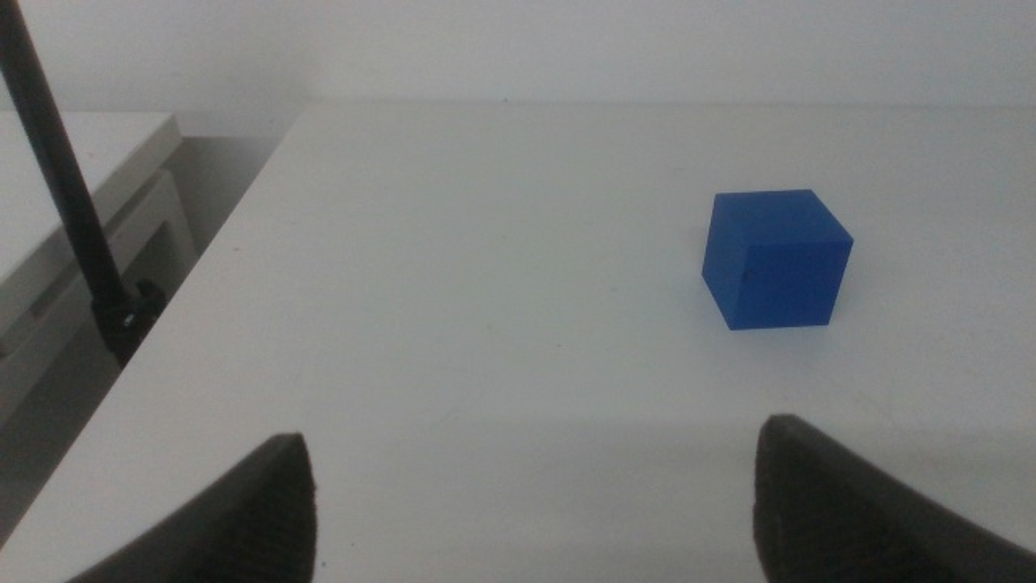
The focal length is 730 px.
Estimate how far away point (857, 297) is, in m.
0.389
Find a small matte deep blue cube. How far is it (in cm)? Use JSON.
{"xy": [776, 261], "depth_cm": 34.2}
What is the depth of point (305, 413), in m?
0.323
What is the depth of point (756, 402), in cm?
32.4
